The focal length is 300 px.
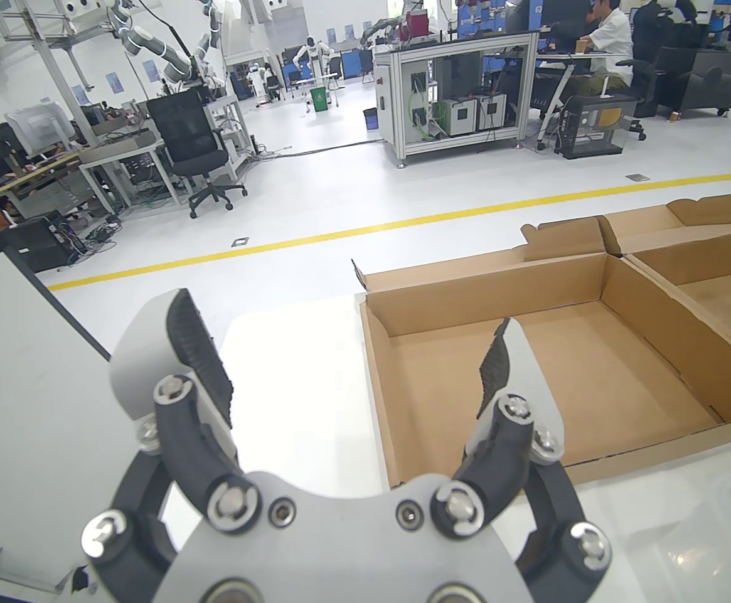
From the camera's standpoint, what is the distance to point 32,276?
1.332ft

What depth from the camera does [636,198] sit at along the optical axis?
2.053m

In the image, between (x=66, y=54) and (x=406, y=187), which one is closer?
(x=406, y=187)

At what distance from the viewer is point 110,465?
39.4 cm

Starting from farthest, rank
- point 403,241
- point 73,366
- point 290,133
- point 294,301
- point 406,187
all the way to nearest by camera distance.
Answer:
point 290,133 → point 406,187 → point 403,241 → point 294,301 → point 73,366

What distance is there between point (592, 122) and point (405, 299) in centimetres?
333.4

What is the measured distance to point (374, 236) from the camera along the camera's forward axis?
2099 millimetres

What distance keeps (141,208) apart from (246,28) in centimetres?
306.8

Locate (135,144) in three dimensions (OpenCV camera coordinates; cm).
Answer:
(-237.6, -163.3, 285.2)

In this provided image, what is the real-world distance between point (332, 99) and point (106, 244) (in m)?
4.793

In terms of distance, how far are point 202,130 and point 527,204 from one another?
2976 millimetres

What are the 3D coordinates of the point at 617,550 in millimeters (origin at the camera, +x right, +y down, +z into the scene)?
(189, 185, 210)

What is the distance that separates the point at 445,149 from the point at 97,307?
345.4cm

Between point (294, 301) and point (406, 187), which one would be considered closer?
point (294, 301)

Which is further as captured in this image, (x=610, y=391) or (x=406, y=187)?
(x=406, y=187)

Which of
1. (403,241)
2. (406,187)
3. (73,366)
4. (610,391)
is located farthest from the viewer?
(406,187)

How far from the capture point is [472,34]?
2928 mm

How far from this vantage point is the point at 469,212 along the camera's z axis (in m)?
2.187

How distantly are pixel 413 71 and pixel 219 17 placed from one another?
2761mm

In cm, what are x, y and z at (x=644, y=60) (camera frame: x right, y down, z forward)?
(256.3, -220.6, 259.5)

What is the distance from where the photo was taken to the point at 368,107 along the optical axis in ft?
15.800

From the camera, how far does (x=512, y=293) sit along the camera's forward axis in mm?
399

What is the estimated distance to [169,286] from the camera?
78.80 inches
